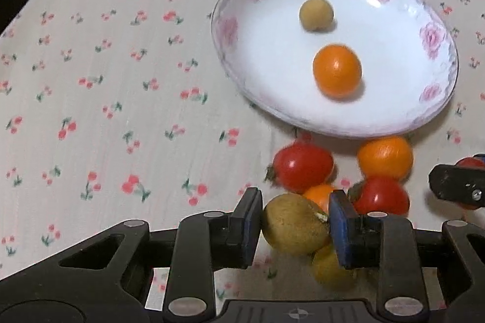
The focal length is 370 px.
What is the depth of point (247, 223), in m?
0.115
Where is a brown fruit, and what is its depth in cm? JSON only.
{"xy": [294, 226], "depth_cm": 14.1}
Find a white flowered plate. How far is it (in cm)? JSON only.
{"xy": [406, 51], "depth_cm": 29.1}
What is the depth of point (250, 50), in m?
0.267
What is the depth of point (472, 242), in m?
0.087
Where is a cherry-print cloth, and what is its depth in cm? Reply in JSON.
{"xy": [101, 113], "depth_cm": 22.7}
